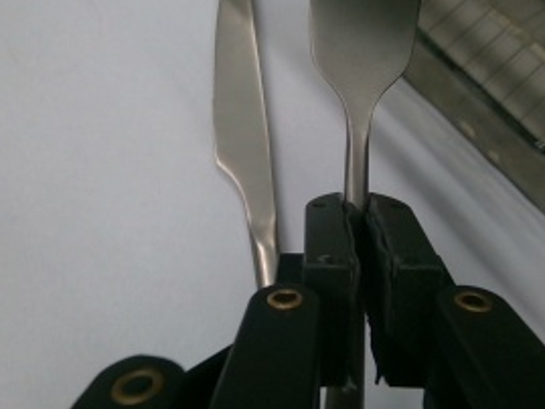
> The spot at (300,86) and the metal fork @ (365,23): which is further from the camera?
The spot at (300,86), I'd say.
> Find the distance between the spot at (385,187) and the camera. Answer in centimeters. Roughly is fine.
Somewhere near 16 centimeters.
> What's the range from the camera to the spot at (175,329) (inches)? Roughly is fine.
It's roughly 6 inches from the lens.
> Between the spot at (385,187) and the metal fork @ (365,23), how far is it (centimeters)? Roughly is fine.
Roughly 9 centimeters in a straight line.
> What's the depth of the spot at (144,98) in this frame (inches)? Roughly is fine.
It's about 7 inches away.
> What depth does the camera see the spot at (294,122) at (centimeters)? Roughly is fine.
Maybe 17 centimeters.
